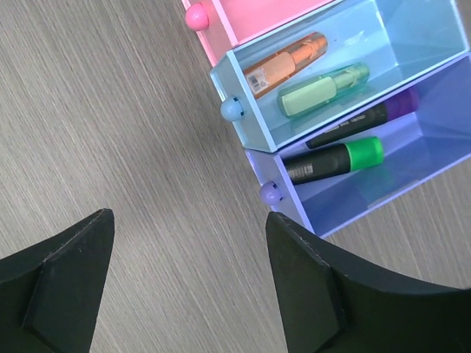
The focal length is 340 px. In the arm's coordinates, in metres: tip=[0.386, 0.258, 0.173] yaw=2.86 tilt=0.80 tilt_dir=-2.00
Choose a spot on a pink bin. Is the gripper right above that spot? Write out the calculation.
Pink bin: at (234, 5)
Spot straight below the gripper: (166, 182)
Error right in the picture ≈ 0.057 m
Error up in the picture ≈ 0.151 m
Picture right, in the arm's axes = (cos(yaw), sin(yaw)) = (cos(2.86), sin(2.86)) = (-0.961, 0.278)
Picture up, in the arm's axes = (-sin(yaw), cos(yaw)) = (-0.278, -0.961)
Move = error right * picture right + error up * picture up = 0.057 * (-0.961, 0.278) + 0.151 * (-0.278, -0.961) = (-0.097, -0.129) m
New position = tip + move = (0.386, 0.258) + (-0.097, -0.129) = (0.289, 0.129) m
Length of the move = sqrt((-0.097)^2 + (-0.129)^2) = 0.161 m
Lined up (within 0.02 m)? 0.161 >= 0.02, so no
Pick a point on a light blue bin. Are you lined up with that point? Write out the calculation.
Light blue bin: at (398, 25)
Spot straight below the gripper: (166, 182)
Error right in the picture ≈ 0.199 m
Error up in the picture ≈ 0.137 m
Picture right, in the arm's axes = (cos(yaw), sin(yaw)) = (cos(2.86), sin(2.86)) = (-0.961, 0.278)
Picture up, in the arm's axes = (-sin(yaw), cos(yaw)) = (-0.278, -0.961)
Move = error right * picture right + error up * picture up = 0.199 * (-0.961, 0.278) + 0.137 * (-0.278, -0.961) = (-0.229, -0.076) m
New position = tip + move = (0.386, 0.258) + (-0.229, -0.076) = (0.157, 0.182) m
Length of the move = sqrt((-0.229)^2 + (-0.076)^2) = 0.241 m
Lined up (within 0.02 m)? 0.241 >= 0.02, so no
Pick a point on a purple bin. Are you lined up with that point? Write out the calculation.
Purple bin: at (425, 141)
Spot straight below the gripper: (166, 182)
Error right in the picture ≈ 0.237 m
Error up in the picture ≈ 0.037 m
Picture right, in the arm's axes = (cos(yaw), sin(yaw)) = (cos(2.86), sin(2.86)) = (-0.961, 0.278)
Picture up, in the arm's axes = (-sin(yaw), cos(yaw)) = (-0.278, -0.961)
Move = error right * picture right + error up * picture up = 0.237 * (-0.961, 0.278) + 0.037 * (-0.278, -0.961) = (-0.238, 0.030) m
New position = tip + move = (0.386, 0.258) + (-0.238, 0.030) = (0.148, 0.288) m
Length of the move = sqrt((-0.238)^2 + 0.030^2) = 0.240 m
Lined up (within 0.02 m)? 0.240 >= 0.02, so no
